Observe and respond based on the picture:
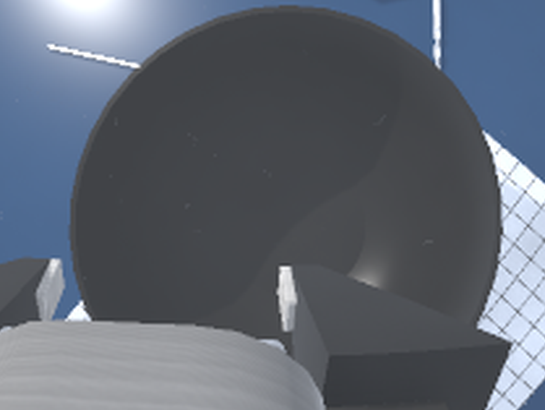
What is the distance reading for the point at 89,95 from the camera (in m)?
0.331

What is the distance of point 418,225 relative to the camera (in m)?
0.272

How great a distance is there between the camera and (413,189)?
0.900 ft

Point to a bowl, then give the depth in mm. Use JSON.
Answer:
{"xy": [282, 176], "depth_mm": 302}

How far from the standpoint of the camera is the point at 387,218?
0.941 feet

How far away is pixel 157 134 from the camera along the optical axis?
27.6 centimetres
